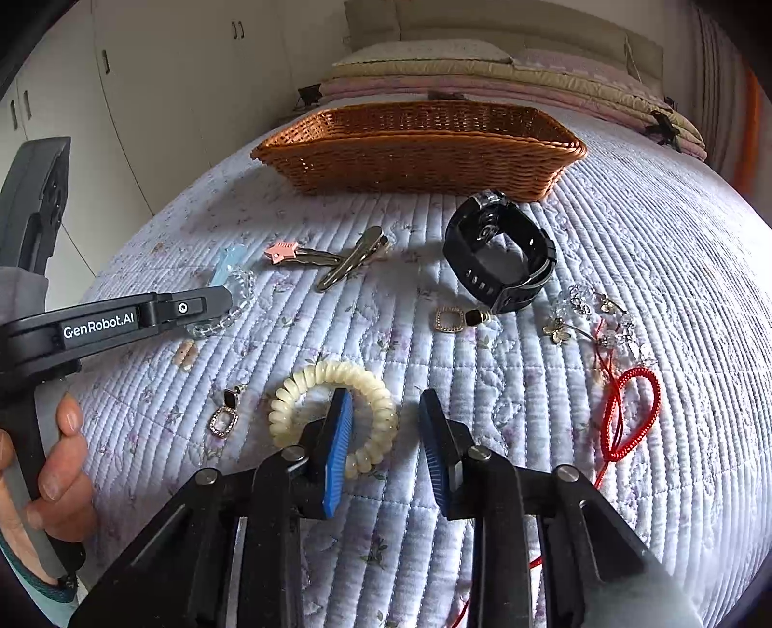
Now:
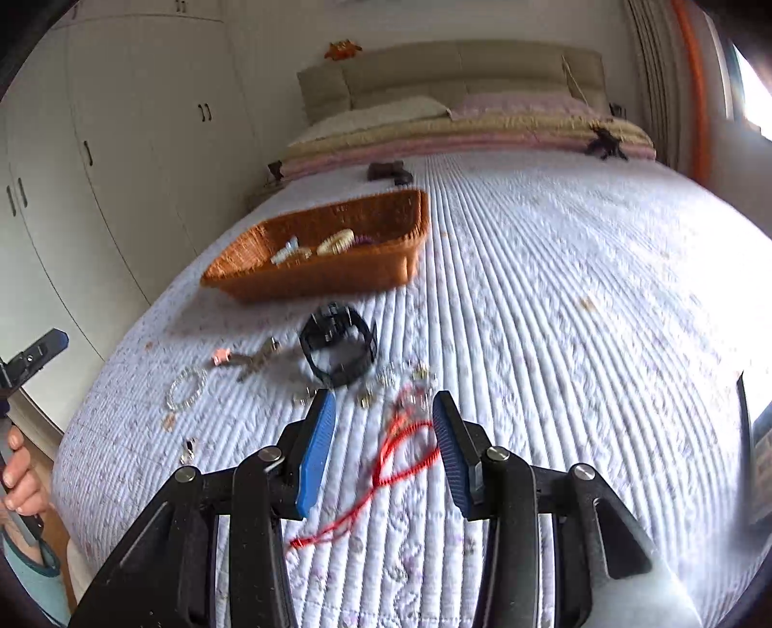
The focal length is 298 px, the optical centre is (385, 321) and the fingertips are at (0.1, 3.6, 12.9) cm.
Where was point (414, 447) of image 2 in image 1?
[630, 405]
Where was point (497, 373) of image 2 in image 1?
[670, 322]
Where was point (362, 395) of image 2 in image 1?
[549, 325]
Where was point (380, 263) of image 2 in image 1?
[537, 163]
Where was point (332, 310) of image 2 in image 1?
[496, 199]
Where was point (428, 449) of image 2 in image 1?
[644, 408]
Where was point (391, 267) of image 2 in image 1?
[542, 172]
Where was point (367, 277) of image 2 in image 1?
[506, 179]
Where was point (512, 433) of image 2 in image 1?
[698, 387]
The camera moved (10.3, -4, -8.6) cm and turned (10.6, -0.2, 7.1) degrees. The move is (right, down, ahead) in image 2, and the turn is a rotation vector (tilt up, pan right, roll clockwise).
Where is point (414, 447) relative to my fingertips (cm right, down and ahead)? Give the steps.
Same point in image 1: (630, 405)
Lens distortion: too large to triangulate
Depth ≈ 18.1 cm
Right of the camera ≈ 1.9 cm
Down from the camera ≈ 8.2 cm
Offset = (right, down, depth) − fingertips = (1.9, 8.2, 18.1) − (0.1, 3.6, 12.9) = (1.8, 4.6, 5.2) cm
Between the fingers? no
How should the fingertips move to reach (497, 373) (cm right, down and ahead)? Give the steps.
Same point in image 1: (670, 322)
Lens distortion: too large to triangulate
Depth ≈ 21.3 cm
Right of the camera ≈ 8.5 cm
Down from the camera ≈ 4.0 cm
Offset = (right, down, depth) − fingertips = (8.5, 4.0, 21.3) − (0.1, 3.6, 12.9) = (8.4, 0.4, 8.4) cm
Between the fingers? no
